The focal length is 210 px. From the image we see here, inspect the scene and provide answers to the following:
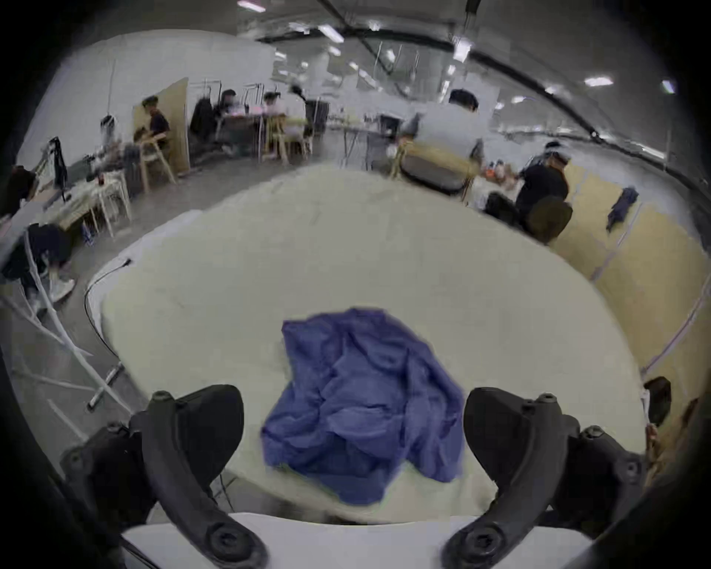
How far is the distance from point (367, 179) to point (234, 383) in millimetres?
905

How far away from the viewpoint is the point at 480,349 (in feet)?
1.030

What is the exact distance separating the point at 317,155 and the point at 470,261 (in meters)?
3.774

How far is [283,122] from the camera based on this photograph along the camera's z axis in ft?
7.289

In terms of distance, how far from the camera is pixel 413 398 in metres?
0.190

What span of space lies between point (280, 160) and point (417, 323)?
3395 millimetres

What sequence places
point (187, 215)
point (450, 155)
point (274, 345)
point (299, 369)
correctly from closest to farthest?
point (299, 369) < point (274, 345) < point (187, 215) < point (450, 155)

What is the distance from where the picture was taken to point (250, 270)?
348 millimetres

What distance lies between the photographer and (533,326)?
1.241ft

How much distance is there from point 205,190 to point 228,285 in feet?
7.364

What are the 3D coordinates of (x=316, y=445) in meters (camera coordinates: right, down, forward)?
(-0.037, 0.153, 0.161)

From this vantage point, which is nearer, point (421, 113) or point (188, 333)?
point (188, 333)

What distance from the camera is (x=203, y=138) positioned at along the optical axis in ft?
6.915

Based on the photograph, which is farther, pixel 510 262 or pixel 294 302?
pixel 510 262

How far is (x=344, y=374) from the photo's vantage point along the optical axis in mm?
207

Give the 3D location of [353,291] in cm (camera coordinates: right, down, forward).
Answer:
(-0.3, 1.0, 36.0)

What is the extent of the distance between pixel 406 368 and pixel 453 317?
0.631ft

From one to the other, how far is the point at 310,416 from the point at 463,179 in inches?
53.06

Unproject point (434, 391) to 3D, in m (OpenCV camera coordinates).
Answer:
(0.089, 0.120, 0.209)

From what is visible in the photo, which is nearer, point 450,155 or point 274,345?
point 274,345

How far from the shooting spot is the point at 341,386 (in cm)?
19.5

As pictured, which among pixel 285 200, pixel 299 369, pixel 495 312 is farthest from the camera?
pixel 285 200

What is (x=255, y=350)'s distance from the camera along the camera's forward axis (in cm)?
25.0
